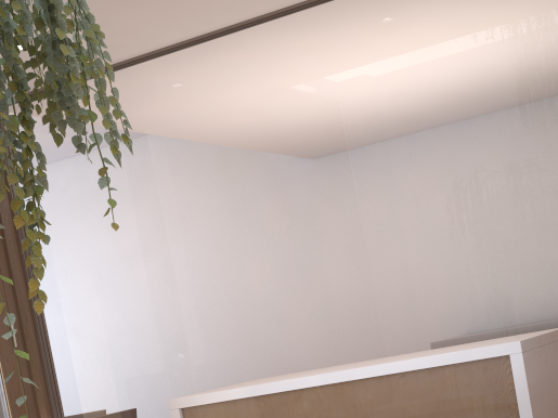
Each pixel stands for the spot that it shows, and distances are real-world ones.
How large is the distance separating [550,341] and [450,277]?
548mm

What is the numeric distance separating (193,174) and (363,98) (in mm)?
987

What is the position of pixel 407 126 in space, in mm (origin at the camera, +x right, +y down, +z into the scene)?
(548, -373, 4154)

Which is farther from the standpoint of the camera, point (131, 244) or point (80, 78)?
point (131, 244)

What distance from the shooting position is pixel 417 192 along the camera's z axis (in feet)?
13.5

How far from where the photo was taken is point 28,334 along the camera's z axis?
531 cm

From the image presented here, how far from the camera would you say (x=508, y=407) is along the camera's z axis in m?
3.83

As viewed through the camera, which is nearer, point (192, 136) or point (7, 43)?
point (7, 43)

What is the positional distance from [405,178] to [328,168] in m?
0.40

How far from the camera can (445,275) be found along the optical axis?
4.03 m

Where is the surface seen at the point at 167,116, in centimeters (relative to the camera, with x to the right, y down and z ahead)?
(-52, -43, 489)

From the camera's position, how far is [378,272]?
4.21 metres

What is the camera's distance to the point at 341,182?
434 centimetres

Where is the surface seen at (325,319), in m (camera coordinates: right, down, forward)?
(0.21, 0.51, 4.37)

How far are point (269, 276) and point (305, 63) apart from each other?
39.3 inches

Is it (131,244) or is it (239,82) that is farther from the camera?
(131,244)

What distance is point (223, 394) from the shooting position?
4680 mm

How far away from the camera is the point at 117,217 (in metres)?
5.06

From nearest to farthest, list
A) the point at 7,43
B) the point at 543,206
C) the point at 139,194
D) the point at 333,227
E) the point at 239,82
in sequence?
the point at 7,43, the point at 543,206, the point at 333,227, the point at 239,82, the point at 139,194

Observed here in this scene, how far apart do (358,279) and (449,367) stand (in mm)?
603

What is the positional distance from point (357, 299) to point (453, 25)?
4.21 feet

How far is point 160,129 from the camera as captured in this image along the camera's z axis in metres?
4.91

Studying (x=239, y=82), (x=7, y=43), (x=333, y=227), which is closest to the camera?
(x=7, y=43)
